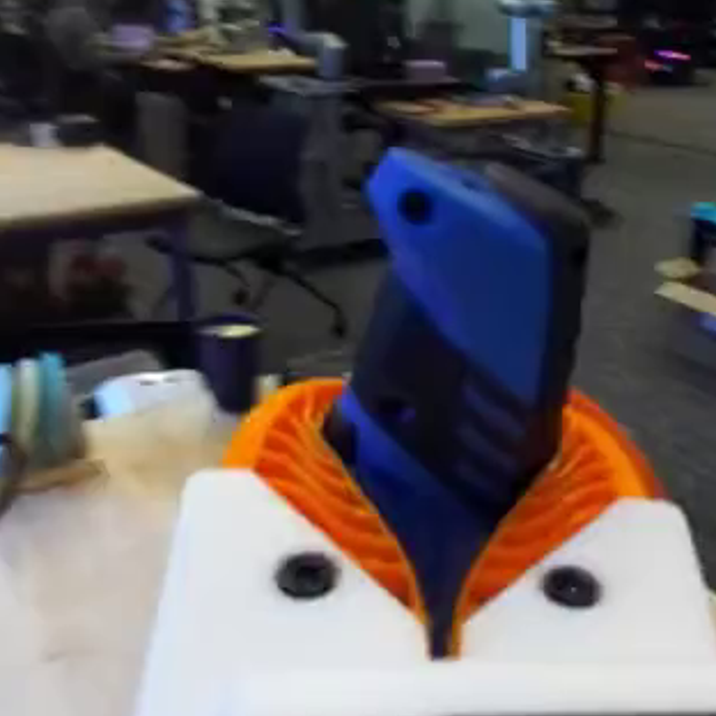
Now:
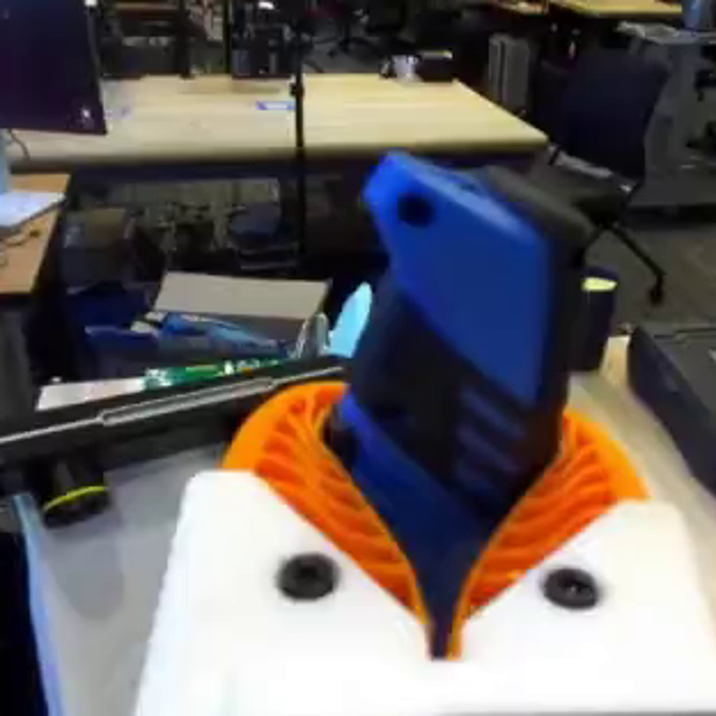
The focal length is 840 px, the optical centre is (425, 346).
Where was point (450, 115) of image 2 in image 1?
[101, 180]
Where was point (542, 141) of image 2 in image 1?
[199, 197]
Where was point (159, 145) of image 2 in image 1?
out of view
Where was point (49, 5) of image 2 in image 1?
out of view
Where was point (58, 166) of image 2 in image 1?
out of view
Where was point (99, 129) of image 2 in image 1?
out of view
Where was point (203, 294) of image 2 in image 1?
out of view
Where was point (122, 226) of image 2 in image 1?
out of view
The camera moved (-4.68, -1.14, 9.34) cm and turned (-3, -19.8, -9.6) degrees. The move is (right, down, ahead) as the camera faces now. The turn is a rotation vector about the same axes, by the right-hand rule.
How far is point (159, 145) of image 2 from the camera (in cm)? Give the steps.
In image 1: out of view, so can't triangulate
Depth by eye: about 195.7 cm
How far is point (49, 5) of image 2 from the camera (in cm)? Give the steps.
In image 1: out of view, so can't triangulate
Depth by eye: about 132.8 cm
